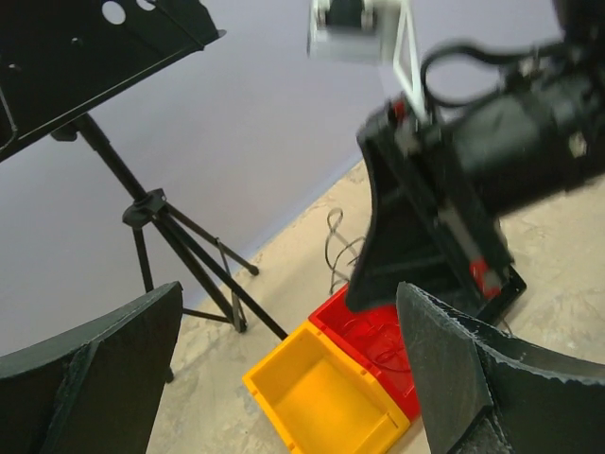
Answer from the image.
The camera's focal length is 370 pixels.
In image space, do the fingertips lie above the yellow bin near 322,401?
Yes

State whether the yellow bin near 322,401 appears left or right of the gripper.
Right

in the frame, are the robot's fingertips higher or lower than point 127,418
Higher

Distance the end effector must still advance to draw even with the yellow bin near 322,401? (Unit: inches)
3.1 inches

